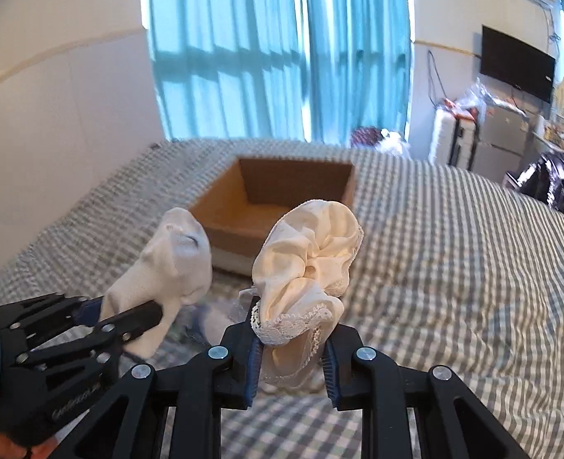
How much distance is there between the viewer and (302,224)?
0.120 metres

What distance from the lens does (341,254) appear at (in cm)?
11.6

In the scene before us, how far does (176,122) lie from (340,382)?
47.09 inches

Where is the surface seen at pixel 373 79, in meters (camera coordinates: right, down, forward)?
(0.791, -1.331, 1.886)

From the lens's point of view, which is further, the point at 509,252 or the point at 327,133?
the point at 327,133

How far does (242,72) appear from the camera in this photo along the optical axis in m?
1.272

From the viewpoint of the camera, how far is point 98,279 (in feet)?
1.282

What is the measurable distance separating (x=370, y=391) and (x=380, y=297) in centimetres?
30.4

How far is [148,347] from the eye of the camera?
13.9 centimetres

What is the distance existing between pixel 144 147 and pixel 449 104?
6.409ft

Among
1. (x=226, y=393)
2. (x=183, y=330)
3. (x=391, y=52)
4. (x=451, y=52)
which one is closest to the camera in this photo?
(x=226, y=393)

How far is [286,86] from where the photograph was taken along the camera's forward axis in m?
1.758

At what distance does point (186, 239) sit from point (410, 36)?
7.594 feet

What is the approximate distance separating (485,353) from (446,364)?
6.8 cm

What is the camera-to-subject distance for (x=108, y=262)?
1.446 ft

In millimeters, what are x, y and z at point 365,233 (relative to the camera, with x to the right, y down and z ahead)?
(144, 6, 427)

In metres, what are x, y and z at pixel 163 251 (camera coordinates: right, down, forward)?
(-0.081, 0.015, 0.162)

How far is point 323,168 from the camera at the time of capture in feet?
1.380

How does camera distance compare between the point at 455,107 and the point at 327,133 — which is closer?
the point at 455,107

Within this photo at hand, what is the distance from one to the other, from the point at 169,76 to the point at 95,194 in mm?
608

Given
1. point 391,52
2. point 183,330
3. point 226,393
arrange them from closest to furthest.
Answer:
point 226,393, point 183,330, point 391,52

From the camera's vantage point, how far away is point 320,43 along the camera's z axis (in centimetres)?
180.6
